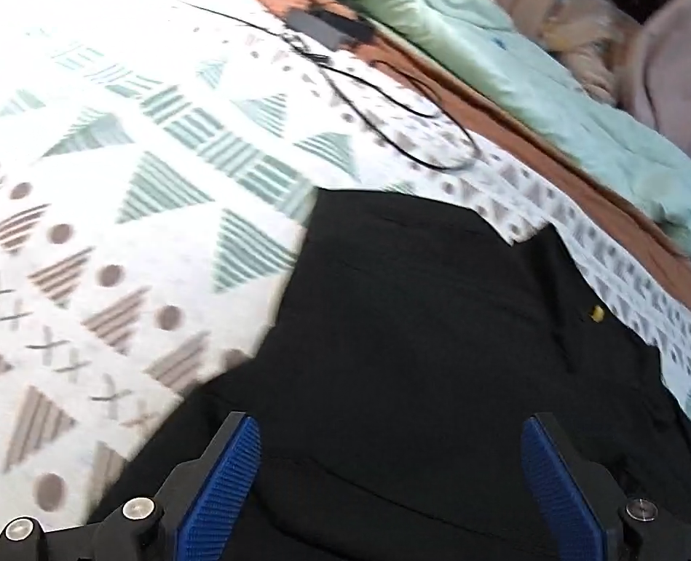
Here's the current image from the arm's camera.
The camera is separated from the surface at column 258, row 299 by 28 cm.
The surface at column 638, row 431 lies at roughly 35 cm from the camera.
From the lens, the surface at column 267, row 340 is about 24 cm away.
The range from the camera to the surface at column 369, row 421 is 24 cm.
